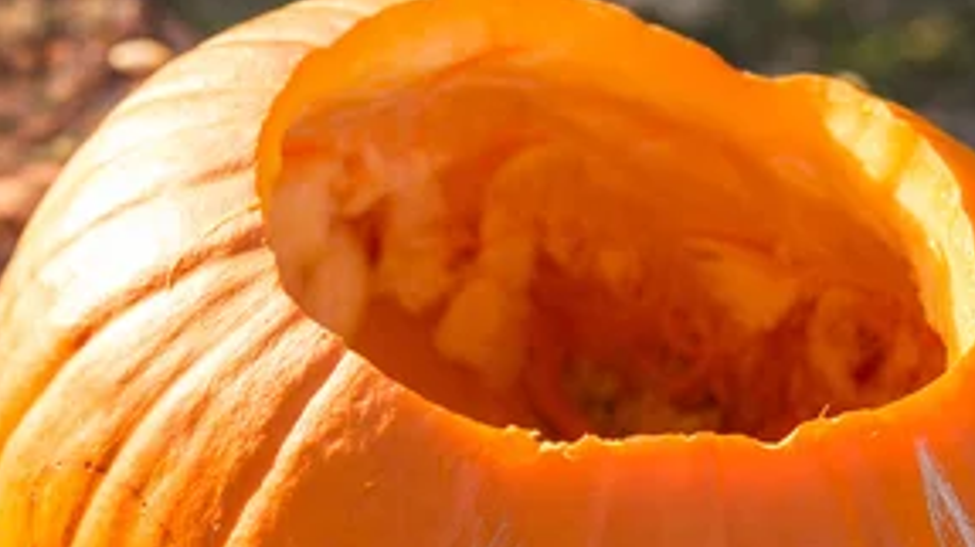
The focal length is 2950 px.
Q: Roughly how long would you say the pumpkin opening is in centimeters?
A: 16.7 centimeters
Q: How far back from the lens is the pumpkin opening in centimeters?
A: 71.2 centimeters
